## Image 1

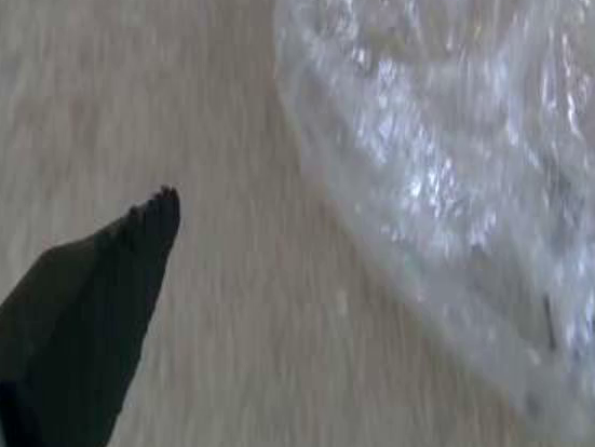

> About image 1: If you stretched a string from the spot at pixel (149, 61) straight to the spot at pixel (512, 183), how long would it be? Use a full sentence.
Taking depth into account, the spot at pixel (149, 61) and the spot at pixel (512, 183) are 14 cm apart.
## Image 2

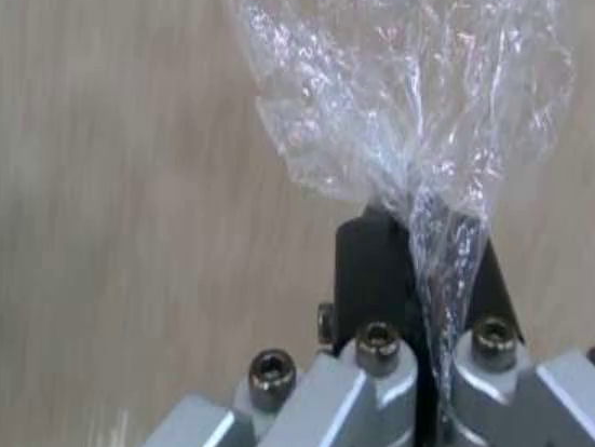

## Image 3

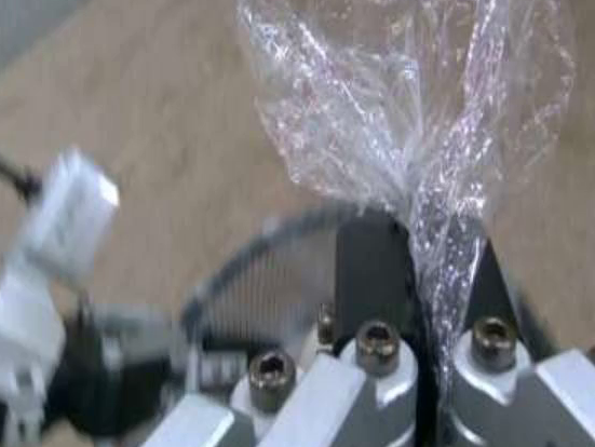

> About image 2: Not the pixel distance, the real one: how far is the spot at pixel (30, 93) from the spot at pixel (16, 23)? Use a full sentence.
Measured point to point, the spot at pixel (30, 93) and the spot at pixel (16, 23) are 9 cm apart.
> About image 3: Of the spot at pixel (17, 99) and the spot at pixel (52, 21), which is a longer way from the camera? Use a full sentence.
Between the spot at pixel (52, 21) and the spot at pixel (17, 99), the one that lies farther from the camera is the spot at pixel (52, 21).
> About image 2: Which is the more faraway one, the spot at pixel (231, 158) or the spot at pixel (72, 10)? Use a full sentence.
Out of the spot at pixel (231, 158) and the spot at pixel (72, 10), the one further from the camera is the spot at pixel (72, 10).
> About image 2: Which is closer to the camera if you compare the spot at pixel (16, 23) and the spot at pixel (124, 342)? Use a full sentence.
Of the spot at pixel (16, 23) and the spot at pixel (124, 342), the one in front from the camera's view is the spot at pixel (124, 342).
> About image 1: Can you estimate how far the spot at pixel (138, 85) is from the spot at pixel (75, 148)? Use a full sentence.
As the crow flies, the spot at pixel (75, 148) to the spot at pixel (138, 85) is 3 cm.
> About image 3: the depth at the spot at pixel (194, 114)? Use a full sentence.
The spot at pixel (194, 114) appears at a camera distance of 109 cm.
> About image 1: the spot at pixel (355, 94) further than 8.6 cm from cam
yes
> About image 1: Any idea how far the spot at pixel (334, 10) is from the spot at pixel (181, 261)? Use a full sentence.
In the real scene, the spot at pixel (334, 10) and the spot at pixel (181, 261) are separated by 9 cm, point to point.
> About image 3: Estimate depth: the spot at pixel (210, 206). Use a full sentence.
The z-distance from the camera to the spot at pixel (210, 206) is 93 cm.
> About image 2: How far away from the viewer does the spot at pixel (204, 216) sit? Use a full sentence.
The range from the camera to the spot at pixel (204, 216) is 47 cm.
